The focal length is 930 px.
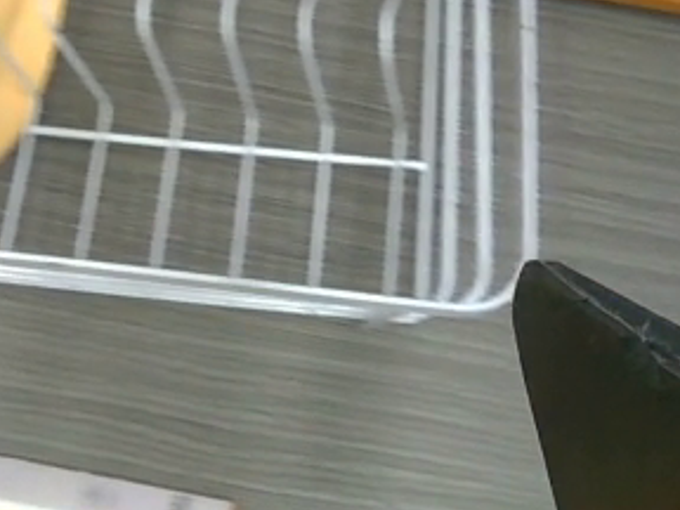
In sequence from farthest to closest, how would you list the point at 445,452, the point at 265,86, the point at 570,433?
1. the point at 265,86
2. the point at 445,452
3. the point at 570,433

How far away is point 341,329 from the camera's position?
37.4cm

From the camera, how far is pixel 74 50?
1.299 ft

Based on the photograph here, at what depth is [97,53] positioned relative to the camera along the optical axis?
39.7 cm

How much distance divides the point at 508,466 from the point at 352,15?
0.661 feet

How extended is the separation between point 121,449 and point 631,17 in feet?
0.954

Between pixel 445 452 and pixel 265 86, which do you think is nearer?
pixel 445 452

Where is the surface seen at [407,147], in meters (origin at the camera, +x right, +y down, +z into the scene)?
(0.028, -0.046, 0.398)

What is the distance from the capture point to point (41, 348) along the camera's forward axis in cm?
36.0

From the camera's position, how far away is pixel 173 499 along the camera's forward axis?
1.137 ft

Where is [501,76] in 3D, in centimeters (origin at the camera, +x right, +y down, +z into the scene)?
(7.1, -7.9, 41.2)

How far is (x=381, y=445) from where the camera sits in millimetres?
364

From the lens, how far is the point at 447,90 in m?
0.404

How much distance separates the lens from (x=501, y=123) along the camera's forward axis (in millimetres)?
406

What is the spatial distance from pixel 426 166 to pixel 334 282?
0.203 ft

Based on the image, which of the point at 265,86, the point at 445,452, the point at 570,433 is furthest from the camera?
the point at 265,86

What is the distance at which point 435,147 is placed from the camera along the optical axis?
0.400 m

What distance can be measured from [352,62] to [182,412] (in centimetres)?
16.6

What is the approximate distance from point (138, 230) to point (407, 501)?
149 mm

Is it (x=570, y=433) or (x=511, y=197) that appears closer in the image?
(x=570, y=433)

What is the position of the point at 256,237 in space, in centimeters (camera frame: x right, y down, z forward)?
(-3.5, -0.8, 38.0)

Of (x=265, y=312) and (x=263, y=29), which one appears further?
(x=263, y=29)

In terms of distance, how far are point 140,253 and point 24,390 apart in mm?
69
